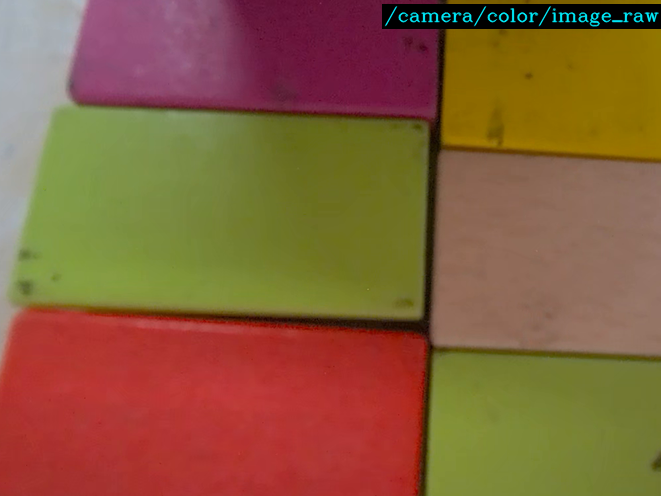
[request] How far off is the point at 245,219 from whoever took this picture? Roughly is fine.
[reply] 3 inches
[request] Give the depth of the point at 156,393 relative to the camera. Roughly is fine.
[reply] 3 inches
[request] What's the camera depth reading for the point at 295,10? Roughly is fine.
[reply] 3 inches
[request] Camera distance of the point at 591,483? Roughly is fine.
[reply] 2 inches
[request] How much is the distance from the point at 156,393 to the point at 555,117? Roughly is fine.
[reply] 3 inches
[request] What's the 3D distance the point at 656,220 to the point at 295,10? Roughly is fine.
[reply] 3 inches
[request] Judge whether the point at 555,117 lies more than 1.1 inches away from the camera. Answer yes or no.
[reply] yes
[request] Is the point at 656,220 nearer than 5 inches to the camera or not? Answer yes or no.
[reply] yes
